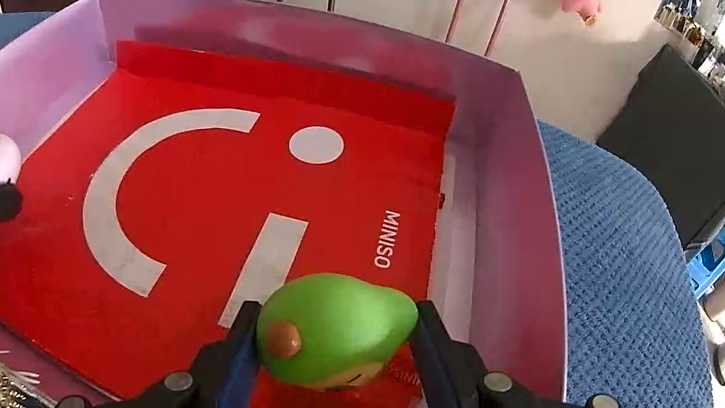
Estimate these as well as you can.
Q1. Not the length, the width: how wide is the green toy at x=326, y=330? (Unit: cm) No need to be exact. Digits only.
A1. 4

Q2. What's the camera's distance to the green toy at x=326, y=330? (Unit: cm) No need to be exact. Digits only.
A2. 9

